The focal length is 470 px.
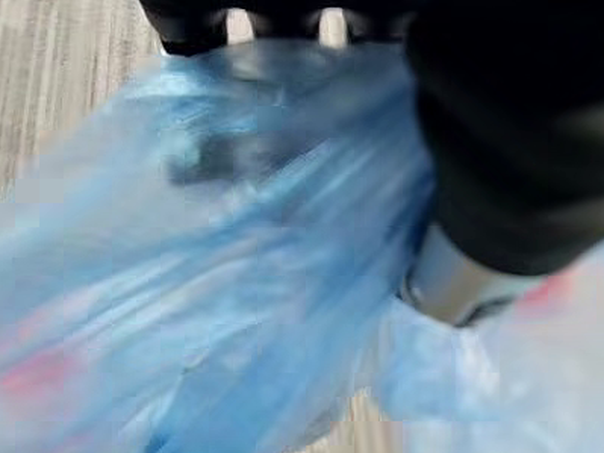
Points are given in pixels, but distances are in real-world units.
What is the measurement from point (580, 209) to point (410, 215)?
0.250 feet

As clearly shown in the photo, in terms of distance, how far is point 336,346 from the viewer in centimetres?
14.5

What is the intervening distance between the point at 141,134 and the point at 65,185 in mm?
18

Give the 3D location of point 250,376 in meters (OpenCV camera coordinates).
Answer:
(-0.014, 0.042, 0.135)

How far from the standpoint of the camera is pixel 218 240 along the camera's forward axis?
0.368 feet

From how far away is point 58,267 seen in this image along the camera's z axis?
0.10m

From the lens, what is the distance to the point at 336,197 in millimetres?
125

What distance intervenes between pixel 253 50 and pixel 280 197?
38mm

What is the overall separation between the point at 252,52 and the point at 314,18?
2.0cm

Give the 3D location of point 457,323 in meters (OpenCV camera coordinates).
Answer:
(0.042, 0.026, 0.124)

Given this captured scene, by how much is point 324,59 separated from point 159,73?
3.9 centimetres

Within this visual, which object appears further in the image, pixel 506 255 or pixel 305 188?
pixel 305 188

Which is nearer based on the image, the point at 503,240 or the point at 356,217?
the point at 503,240

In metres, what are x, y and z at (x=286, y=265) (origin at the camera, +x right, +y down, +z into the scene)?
(-0.004, 0.012, 0.141)

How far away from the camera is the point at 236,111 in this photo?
120mm

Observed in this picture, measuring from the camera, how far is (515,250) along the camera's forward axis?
7.5 cm

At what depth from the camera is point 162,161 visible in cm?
10.9

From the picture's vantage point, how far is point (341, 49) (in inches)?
4.47

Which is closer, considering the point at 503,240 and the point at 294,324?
the point at 503,240

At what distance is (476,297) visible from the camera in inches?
4.12

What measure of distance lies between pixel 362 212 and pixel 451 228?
0.147ft
